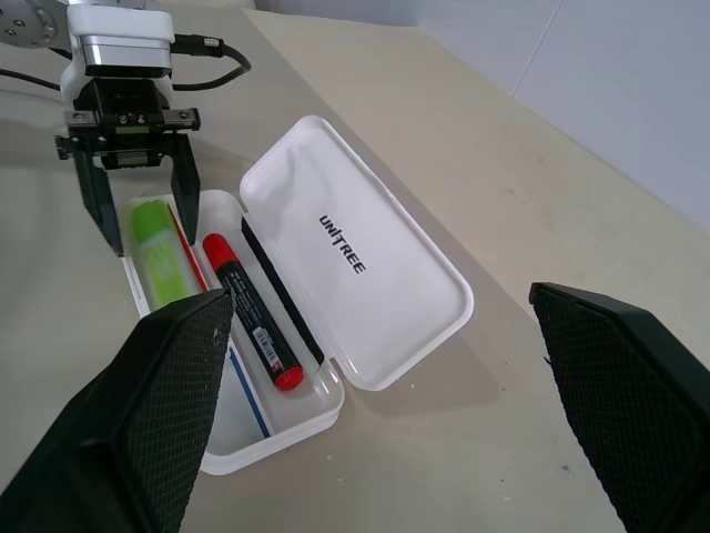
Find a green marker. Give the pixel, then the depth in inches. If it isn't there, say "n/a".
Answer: (159, 263), 10.9 inches
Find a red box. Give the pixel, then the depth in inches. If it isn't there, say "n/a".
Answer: n/a
